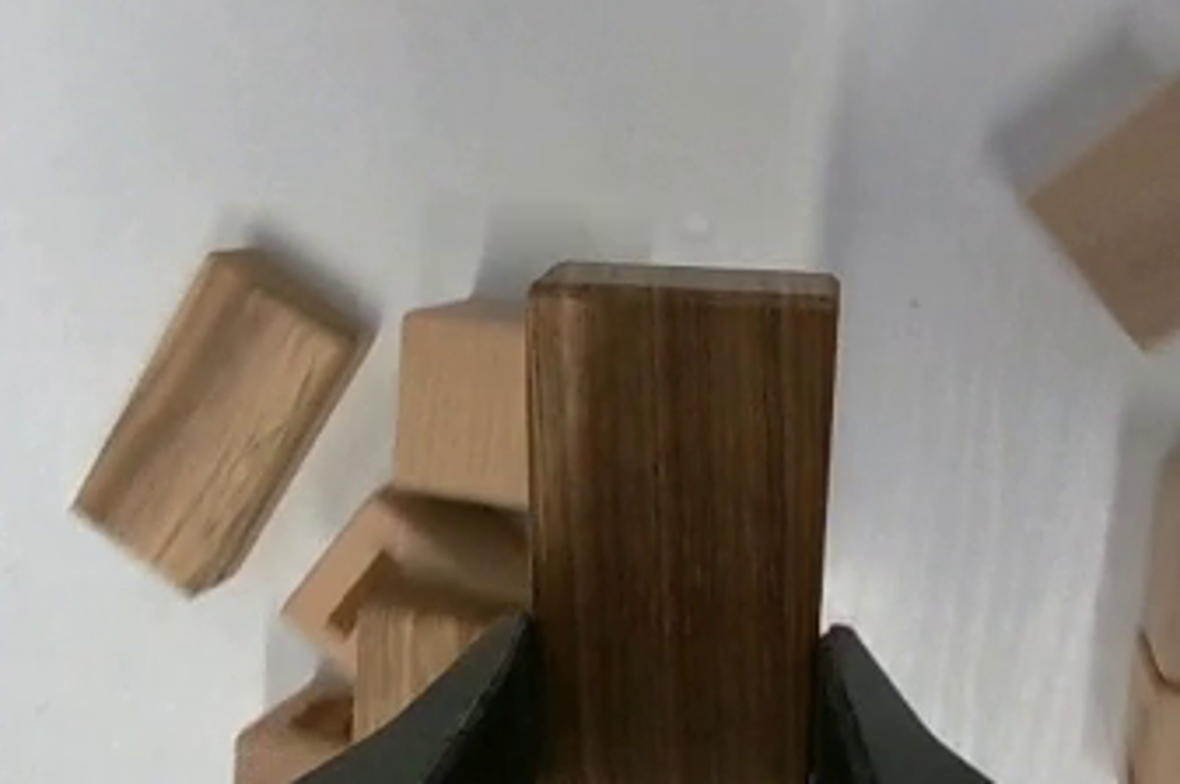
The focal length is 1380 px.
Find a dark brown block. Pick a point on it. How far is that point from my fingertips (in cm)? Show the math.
Where the fingertips would meet: at (675, 647), depth ≈ 14.9 cm
Dark brown block: at (684, 386), depth ≈ 13.3 cm
Ahead = object depth - fingertip depth = 13.3 - 14.9 = -1.6 cm
Right of the fingertips ≈ 0.1 cm
Down from the fingertips ≈ -2.7 cm
Distance = √(ahead² + right² + down²) = √((-1.6)² + 0.1² + (-2.7)²) = 3.1 cm
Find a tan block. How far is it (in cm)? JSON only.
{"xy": [1167, 211], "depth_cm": 19.9}
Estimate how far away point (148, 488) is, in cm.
25.6
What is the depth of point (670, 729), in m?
0.14
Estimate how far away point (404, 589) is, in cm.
22.8
